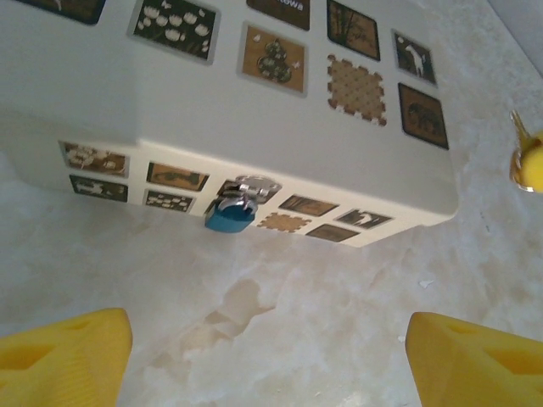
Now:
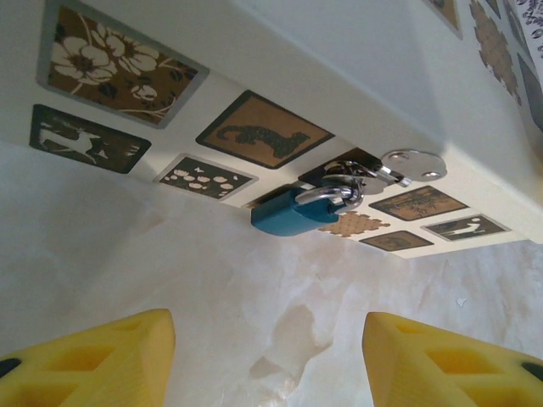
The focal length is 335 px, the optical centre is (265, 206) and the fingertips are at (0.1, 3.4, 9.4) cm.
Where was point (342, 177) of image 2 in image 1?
[234, 192]
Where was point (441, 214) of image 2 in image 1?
[332, 210]
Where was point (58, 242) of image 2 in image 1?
[88, 241]
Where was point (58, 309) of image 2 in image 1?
[89, 276]
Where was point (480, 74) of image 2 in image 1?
[325, 115]
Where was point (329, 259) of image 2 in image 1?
[277, 249]
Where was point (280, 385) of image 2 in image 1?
[228, 329]
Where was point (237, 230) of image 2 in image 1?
[199, 230]
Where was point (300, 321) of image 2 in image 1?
[248, 290]
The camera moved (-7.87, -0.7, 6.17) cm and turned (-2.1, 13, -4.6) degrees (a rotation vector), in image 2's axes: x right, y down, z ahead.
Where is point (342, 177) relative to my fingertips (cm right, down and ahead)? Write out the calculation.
In image 1: (234, 192)
Lens distortion: small
Corrected for the turn = (234, 192) rotated by (2.1, -13, 4.6) degrees = (156, 173)
Disparity in x = 156 - 342 = -186 px
Pixels from centre = 156 - 265 = -109 px
Depth = (focal length * move right - pixels from centre * move ahead) / disparity = (335 * (-7.87) - (-109) * 6.17) / (-186) = (-2636.45 - (-672.53)) / (-186) = -1963.92 / (-186) = 10.6 cm
Right of the camera = (x - centre x) * depth / focal length = (342 - 265) * 10.6 / 335 = 2.4 cm
Down from the camera = (y - centre y) * depth / focal length = (177 - 206) * 10.6 / 335 = -0.9 cm
Offset = (right, down, depth) - fingertips = (2.4, -0.9, 10.6) - (0.1, 3.4, 9.4) = (2.3, -4.3, 1.2) cm
Between the fingers? no
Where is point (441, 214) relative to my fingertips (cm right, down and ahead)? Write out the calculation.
In image 1: (332, 210)
Lens distortion: small
Corrected for the turn = (332, 210) rotated by (2.1, -13, 4.6) degrees = (255, 200)
Disparity in x = 255 - 441 = -186 px
Pixels from centre = 255 - 265 = -10 px
Depth = (focal length * move right - pixels from centre * move ahead) / disparity = (335 * (-7.87) - (-10) * 6.17) / (-186) = (-2636.45 - (-61.7)) / (-186) = -2574.75 / (-186) = 13.8 cm
Right of the camera = (x - centre x) * depth / focal length = (441 - 265) * 13.8 / 335 = 7.3 cm
Down from the camera = (y - centre y) * depth / focal length = (214 - 206) * 13.8 / 335 = 0.3 cm
Offset = (right, down, depth) - fingertips = (7.3, 0.3, 13.8) - (0.1, 3.4, 9.4) = (7.2, -3.1, 4.4) cm
Between the fingers? no
